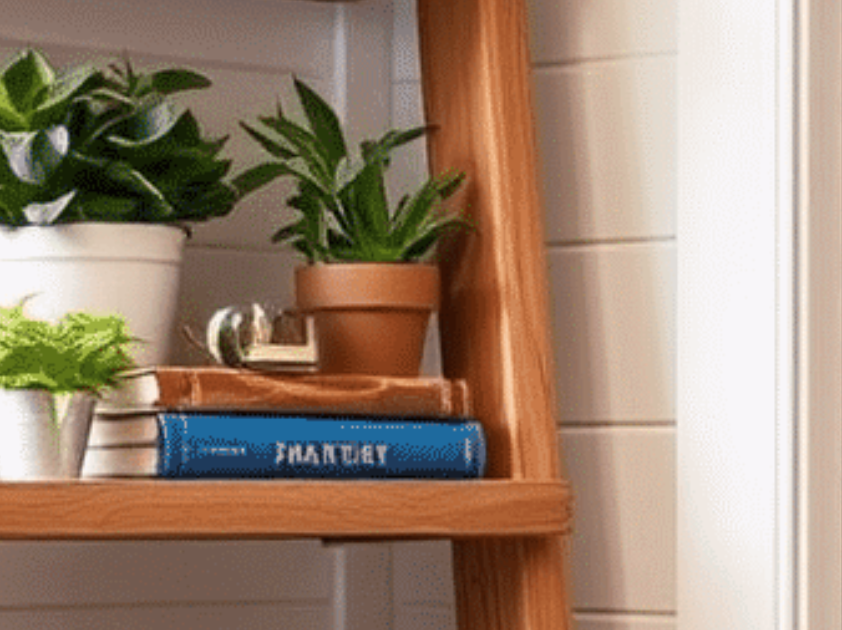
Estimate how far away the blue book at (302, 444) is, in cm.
228.1
